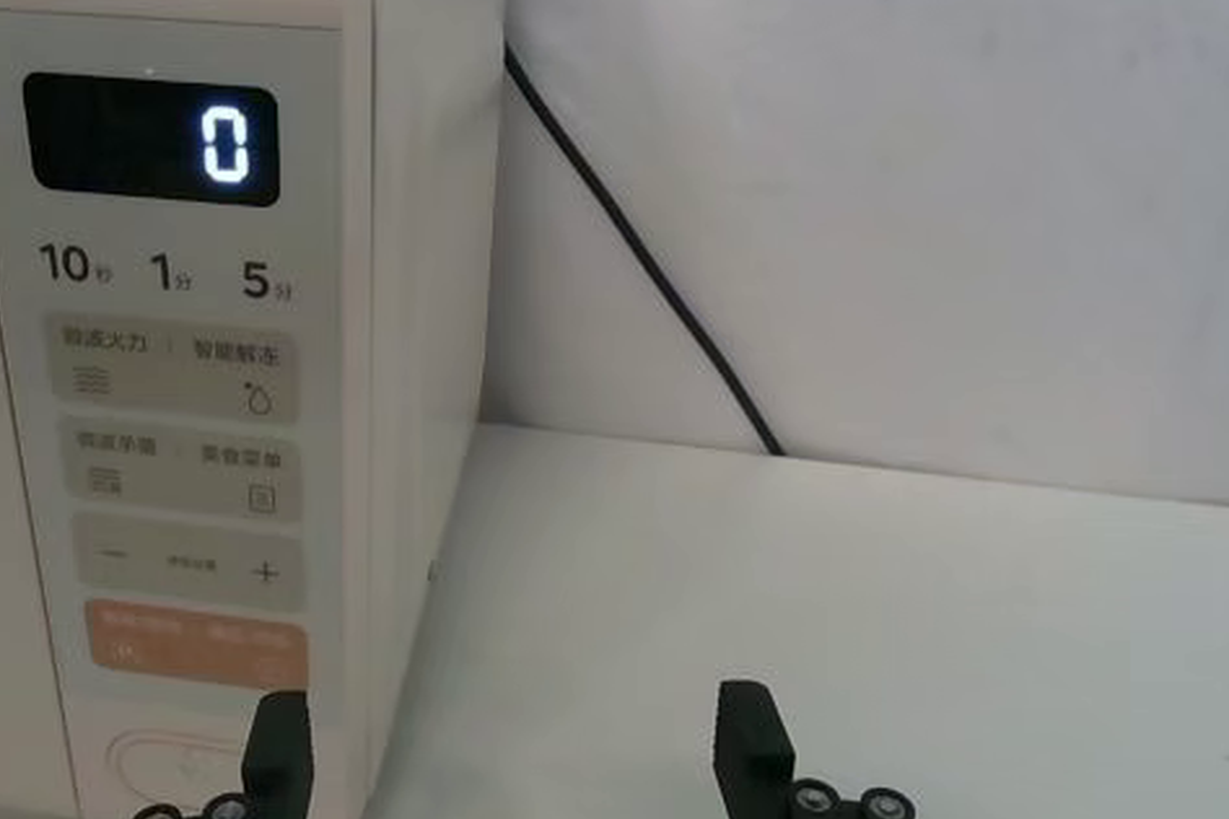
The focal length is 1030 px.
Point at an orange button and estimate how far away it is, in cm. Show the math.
Position in the image: (136, 638)
Endpoints: (88, 632), (306, 661)
Size in pixels = sqrt((306 - 88)^2 + (661 - 632)^2) = 220 px
True size: about 5.8 cm
Depth = focal length * true size / size in pixels = 1030 * 5.8 / 220 = 27.2 cm
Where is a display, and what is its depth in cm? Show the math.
Position in the image: (117, 138)
Endpoints: (28, 129), (279, 149)
Size in pixels = sqrt((279 - 28)^2 + (149 - 129)^2) = 252 px
True size: about 5.3 cm
Depth = focal length * true size / size in pixels = 1030 * 5.3 / 252 = 21.7 cm
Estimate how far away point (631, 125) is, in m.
0.482
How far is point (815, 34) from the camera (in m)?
0.451
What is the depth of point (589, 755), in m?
0.359
